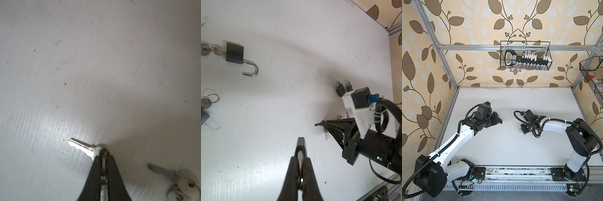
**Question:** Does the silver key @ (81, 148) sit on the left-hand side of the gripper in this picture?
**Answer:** yes

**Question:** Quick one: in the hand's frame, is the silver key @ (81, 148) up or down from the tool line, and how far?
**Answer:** up by 0.1 centimetres

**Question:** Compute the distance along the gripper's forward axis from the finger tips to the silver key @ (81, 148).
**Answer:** 1.3 centimetres

